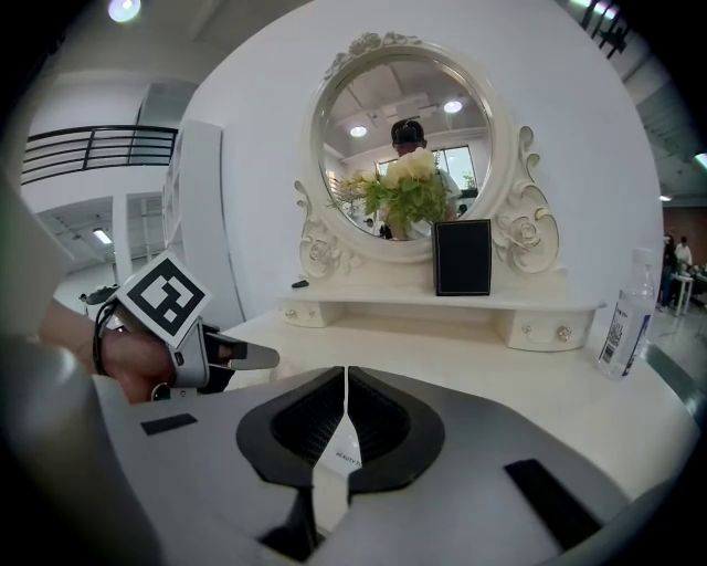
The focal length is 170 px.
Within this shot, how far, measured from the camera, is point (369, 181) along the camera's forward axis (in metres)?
0.270

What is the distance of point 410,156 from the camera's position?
24.4 cm

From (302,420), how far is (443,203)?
34.6cm

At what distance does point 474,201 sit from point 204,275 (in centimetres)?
116.8

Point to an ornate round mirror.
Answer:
[403, 134]

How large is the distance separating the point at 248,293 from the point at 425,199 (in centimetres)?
94.6

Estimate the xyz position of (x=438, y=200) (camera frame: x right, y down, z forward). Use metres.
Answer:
(0.153, -0.149, 0.258)

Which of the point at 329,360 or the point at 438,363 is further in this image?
the point at 329,360

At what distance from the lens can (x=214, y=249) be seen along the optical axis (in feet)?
2.589

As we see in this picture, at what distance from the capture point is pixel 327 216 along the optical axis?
0.430 meters

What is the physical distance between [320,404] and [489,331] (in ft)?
1.173

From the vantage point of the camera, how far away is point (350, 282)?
18.22 inches

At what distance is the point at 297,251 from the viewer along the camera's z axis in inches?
22.70

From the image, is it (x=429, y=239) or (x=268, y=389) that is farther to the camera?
(x=429, y=239)

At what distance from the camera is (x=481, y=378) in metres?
0.176

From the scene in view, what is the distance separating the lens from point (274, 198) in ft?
1.896

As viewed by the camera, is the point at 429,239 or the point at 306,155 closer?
the point at 429,239

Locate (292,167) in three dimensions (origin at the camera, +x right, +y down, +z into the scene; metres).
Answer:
(-0.206, -0.408, 0.494)
